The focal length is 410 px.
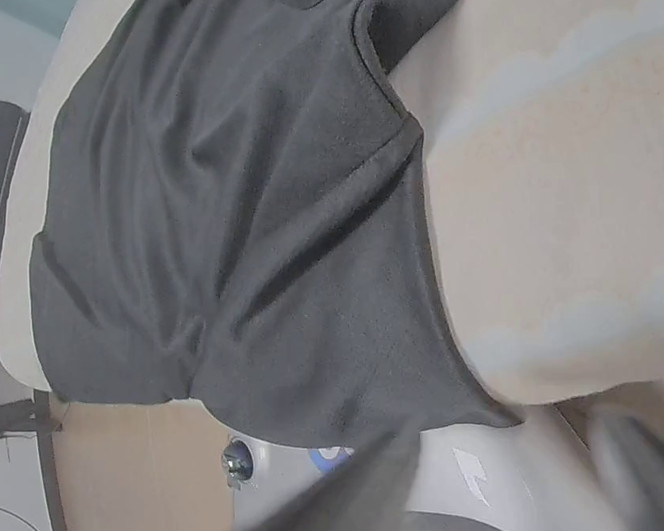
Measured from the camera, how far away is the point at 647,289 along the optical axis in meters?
0.08

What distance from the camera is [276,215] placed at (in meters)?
0.16

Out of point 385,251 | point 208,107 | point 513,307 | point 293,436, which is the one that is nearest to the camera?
point 513,307

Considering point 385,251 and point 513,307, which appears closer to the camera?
point 513,307

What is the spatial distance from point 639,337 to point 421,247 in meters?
0.07

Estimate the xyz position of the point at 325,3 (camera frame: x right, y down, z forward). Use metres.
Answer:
(-0.010, -0.114, 0.168)

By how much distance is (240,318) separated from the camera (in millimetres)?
179

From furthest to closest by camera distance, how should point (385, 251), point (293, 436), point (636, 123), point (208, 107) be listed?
point (208, 107)
point (293, 436)
point (385, 251)
point (636, 123)

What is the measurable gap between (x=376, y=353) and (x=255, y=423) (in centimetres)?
8.4

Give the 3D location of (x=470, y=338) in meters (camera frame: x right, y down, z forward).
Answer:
(0.040, 0.022, 0.118)

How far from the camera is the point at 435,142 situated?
4.97 inches

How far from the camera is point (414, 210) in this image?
0.12 metres

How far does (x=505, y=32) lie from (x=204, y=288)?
16.8cm

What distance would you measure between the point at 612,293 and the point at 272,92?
0.15 metres

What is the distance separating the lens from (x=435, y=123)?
127 mm

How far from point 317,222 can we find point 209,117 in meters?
0.12

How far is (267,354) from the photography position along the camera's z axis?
17.0 cm

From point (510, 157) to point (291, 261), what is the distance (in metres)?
0.09

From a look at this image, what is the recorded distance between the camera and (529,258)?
103 mm

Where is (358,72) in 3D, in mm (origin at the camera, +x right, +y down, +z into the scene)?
(6, -68, 141)

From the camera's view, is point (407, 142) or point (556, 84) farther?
point (407, 142)

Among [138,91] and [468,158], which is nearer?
[468,158]

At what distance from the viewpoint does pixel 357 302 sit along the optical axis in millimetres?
136
